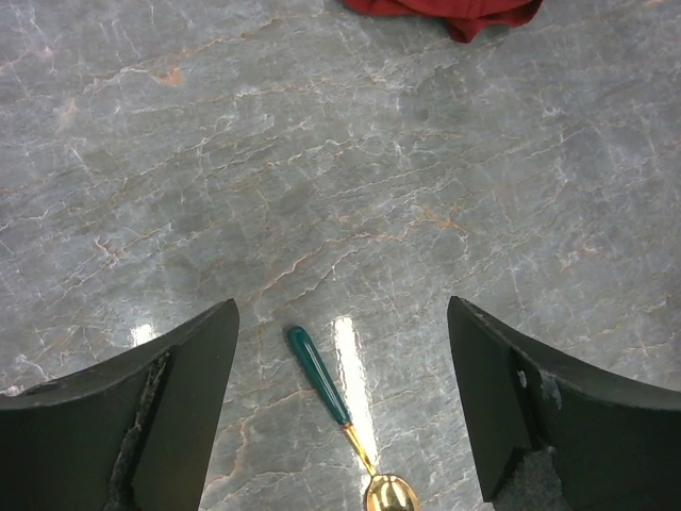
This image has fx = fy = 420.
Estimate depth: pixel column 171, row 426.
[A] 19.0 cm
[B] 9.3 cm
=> B
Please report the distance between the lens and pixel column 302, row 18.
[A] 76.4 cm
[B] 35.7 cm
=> B
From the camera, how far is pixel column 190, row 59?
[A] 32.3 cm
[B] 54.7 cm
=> A
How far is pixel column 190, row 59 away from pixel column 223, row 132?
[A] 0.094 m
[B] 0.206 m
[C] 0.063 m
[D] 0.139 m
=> C
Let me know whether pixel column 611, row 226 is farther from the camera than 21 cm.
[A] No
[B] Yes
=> B
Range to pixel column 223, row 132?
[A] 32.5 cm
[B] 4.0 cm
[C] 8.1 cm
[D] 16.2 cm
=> A
